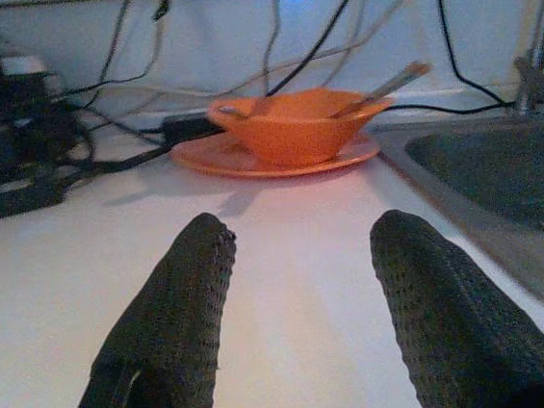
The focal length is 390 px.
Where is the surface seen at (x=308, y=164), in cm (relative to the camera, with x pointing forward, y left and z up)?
(38.9, -3.7, 3.9)

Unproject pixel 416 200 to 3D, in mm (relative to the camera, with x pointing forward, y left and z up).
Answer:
(320, -119, 3)

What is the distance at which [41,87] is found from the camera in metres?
0.50

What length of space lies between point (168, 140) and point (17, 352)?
15.27 inches

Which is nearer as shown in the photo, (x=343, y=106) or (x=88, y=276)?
(x=88, y=276)

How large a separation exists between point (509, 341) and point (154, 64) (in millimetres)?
594

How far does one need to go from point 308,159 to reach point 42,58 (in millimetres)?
444

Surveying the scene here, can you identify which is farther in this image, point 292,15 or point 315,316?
point 292,15

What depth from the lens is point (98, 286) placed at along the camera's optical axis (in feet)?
0.77

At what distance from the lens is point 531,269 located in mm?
215

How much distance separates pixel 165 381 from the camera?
57mm

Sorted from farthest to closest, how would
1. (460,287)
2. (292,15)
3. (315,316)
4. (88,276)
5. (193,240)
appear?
(292,15)
(88,276)
(315,316)
(193,240)
(460,287)

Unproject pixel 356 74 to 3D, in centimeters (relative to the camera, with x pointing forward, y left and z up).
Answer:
(58.1, -12.7, 19.2)

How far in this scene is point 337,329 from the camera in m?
0.18

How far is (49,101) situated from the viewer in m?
0.51

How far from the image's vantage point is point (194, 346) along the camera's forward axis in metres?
0.07

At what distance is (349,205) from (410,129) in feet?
0.88

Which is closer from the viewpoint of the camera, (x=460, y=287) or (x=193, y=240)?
(x=460, y=287)

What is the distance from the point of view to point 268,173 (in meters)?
0.37

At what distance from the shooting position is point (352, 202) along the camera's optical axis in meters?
0.33

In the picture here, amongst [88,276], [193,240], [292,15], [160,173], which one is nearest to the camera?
[193,240]

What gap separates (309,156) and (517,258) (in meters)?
0.20

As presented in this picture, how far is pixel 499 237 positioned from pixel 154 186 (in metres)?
0.30
